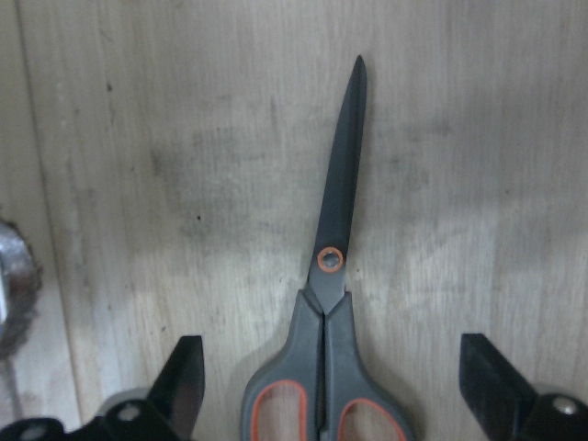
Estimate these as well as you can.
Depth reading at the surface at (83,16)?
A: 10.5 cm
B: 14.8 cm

B: 14.8 cm

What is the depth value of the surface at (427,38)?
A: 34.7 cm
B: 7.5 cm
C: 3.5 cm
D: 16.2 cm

D: 16.2 cm

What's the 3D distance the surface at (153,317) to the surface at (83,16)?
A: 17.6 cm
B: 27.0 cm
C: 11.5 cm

C: 11.5 cm

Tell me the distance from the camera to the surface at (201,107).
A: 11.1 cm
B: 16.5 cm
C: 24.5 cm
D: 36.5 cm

B: 16.5 cm

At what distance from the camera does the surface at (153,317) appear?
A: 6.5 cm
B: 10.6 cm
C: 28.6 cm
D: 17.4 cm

D: 17.4 cm

